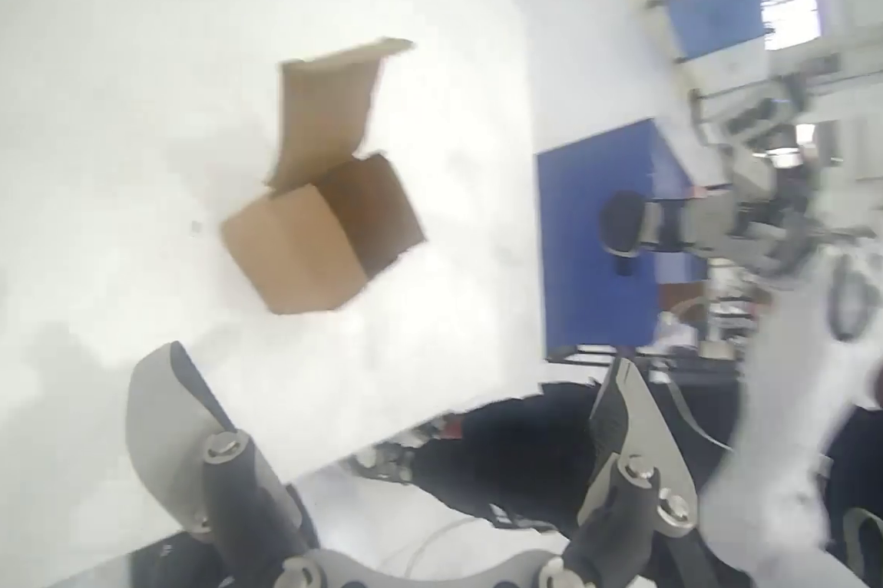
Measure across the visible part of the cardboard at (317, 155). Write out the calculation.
Physical span ~ 13.2 cm
Edges: (311, 60), (328, 309)
Apparent span = sqrt((328 - 311)**2 + (309 - 60)**2) = 250 px
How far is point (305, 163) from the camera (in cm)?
21.6
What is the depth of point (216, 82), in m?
0.26
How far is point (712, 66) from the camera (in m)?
4.18
